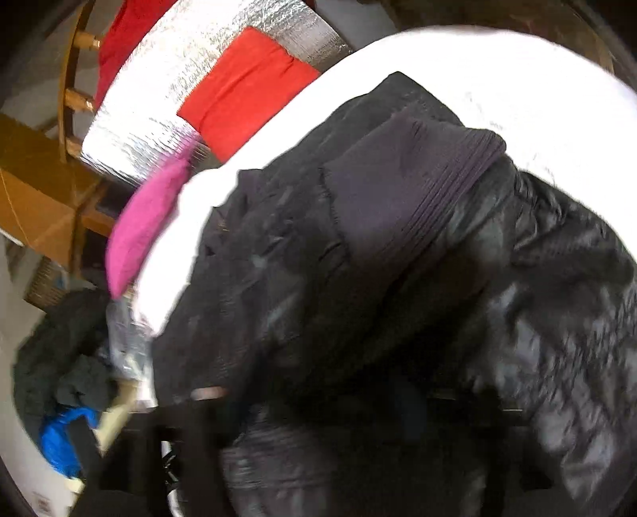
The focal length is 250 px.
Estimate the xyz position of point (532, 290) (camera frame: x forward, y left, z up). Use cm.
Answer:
(7.2, -8.5, -0.4)

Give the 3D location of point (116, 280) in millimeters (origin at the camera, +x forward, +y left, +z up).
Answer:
(537, 614, 0)

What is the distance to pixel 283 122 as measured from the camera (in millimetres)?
415

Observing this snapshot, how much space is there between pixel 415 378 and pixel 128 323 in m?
0.820

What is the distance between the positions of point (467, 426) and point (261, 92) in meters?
0.733

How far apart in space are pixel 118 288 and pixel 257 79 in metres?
0.729

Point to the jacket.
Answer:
(398,278)

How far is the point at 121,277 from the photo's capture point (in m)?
0.535

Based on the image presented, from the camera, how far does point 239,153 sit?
51.6 centimetres

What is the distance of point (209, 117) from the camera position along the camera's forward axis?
1.855ft

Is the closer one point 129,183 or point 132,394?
point 132,394

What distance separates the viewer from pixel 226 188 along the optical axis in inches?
18.79

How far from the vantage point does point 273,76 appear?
0.474 m

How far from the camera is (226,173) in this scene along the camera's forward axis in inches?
20.25

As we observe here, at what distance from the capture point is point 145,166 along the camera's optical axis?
70.6cm

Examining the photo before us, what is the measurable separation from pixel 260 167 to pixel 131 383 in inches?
30.41

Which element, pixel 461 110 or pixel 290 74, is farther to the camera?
pixel 290 74

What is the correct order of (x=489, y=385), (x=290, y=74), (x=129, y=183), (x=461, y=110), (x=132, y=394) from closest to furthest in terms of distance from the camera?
1. (x=489, y=385)
2. (x=461, y=110)
3. (x=290, y=74)
4. (x=132, y=394)
5. (x=129, y=183)
